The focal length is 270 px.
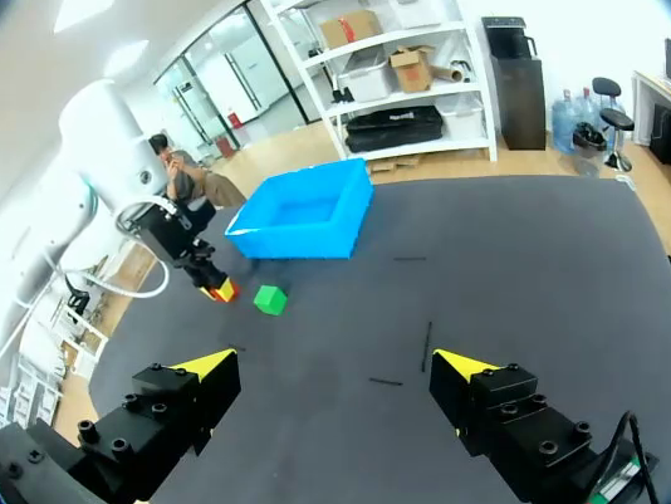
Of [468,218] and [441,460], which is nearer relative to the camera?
[441,460]

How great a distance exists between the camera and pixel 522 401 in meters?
0.06

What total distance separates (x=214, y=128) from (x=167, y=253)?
14.520 feet

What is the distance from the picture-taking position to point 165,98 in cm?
333.5

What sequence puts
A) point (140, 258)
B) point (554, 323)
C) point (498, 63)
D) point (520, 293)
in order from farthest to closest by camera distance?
point (140, 258), point (498, 63), point (520, 293), point (554, 323)

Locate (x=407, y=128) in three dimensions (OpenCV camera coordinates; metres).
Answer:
(0.489, -0.853, 1.647)

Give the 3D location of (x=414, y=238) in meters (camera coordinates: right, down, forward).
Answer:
(0.110, -0.020, 0.365)

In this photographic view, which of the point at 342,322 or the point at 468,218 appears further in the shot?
the point at 468,218

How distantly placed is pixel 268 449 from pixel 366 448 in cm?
11.5

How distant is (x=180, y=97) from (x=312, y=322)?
479.6 cm

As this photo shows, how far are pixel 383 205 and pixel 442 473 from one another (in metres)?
0.39

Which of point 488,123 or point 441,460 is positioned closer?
point 441,460

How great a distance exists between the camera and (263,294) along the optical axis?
36.7cm

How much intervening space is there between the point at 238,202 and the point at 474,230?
197.2 cm

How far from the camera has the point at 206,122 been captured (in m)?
3.70

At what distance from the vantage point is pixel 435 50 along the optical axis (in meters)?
1.36

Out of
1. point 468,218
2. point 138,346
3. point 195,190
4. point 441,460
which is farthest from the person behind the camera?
point 195,190

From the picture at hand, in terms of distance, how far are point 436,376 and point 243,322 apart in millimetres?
346

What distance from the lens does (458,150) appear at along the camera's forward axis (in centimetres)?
172.6

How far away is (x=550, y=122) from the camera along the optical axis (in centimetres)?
132.7

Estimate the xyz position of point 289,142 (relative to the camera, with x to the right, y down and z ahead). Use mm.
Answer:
(-589, -1397, 3167)

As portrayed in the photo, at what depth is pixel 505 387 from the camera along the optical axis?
6.0cm

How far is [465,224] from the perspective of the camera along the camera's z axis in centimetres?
34.2
